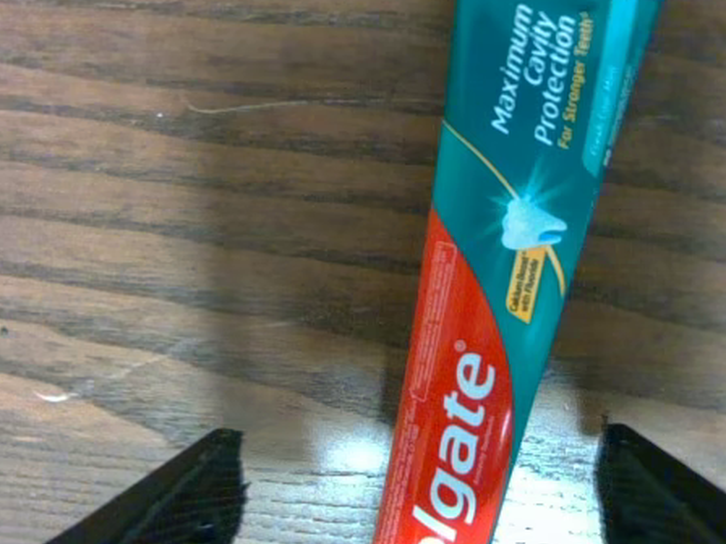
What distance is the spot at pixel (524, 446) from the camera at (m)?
about 0.103 m
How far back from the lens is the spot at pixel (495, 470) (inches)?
about 3.3 in
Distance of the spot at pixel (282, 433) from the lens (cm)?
about 11.1 cm
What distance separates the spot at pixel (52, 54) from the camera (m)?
about 0.102 m
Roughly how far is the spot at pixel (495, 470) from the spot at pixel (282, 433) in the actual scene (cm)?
about 4.7 cm
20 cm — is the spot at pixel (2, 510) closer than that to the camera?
yep
